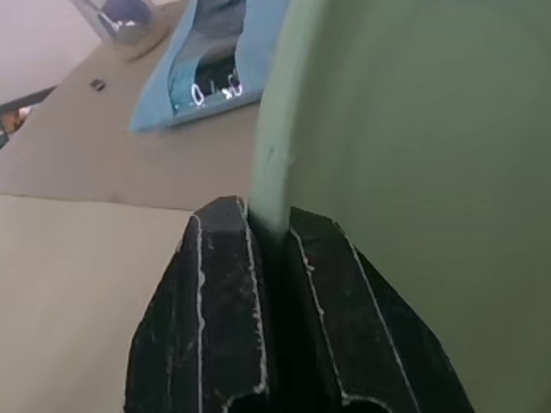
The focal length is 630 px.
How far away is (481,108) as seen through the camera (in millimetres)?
146

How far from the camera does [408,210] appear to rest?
0.419ft

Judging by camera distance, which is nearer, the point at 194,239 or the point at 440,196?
the point at 194,239

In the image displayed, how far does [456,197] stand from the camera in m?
0.140

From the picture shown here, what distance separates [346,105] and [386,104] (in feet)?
0.041

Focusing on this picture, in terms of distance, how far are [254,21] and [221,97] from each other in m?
0.076

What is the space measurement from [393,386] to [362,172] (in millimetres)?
59

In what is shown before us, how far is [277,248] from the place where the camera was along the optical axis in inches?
3.27

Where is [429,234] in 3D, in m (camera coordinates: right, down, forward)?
(0.031, 0.005, 0.132)

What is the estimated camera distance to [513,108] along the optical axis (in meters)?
0.155

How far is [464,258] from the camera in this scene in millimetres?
141

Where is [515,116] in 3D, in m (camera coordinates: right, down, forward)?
(0.057, -0.022, 0.156)

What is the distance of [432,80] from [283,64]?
0.059m

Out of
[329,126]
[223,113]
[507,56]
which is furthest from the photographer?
[223,113]

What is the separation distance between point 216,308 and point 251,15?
1.705ft

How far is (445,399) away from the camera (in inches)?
2.55

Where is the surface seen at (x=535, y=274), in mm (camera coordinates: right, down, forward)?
(63, 16, 161)

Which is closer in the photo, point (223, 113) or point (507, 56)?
point (507, 56)

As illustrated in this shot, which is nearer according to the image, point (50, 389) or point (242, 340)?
point (242, 340)

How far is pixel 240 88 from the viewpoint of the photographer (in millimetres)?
522

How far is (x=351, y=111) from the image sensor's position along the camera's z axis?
11.5 centimetres

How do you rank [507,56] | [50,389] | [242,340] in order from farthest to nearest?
[50,389], [507,56], [242,340]

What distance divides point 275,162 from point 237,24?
511 millimetres
